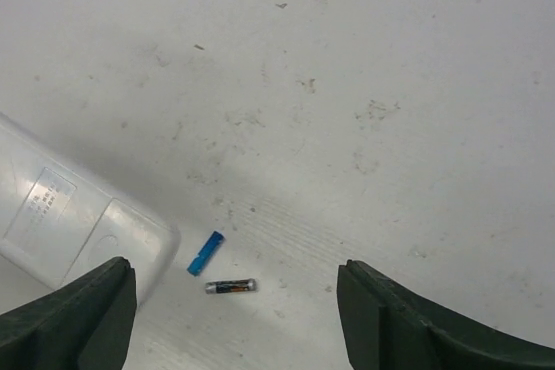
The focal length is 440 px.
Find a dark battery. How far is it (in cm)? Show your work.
Location: (222, 286)
Edge pixels: (205, 288), (256, 284)
Span in pixels = √((256 − 205)² + (288 − 284)²) = 51 px
Real span ≈ 4.3 cm
Distance = focal length × real span / span in pixels = 440 × 4.3 / 51 = 37.1 cm
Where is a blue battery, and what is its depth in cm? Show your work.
Location: (217, 238)
Edge pixels: (191, 273), (220, 233)
Span in pixels = √((220 − 191)² + (273 − 233)²) = 49 px
Real span ≈ 4.2 cm
Distance = focal length × real span / span in pixels = 440 × 4.2 / 49 = 37.7 cm
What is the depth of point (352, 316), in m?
0.136
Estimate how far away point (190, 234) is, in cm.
39.2
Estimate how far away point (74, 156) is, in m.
0.447
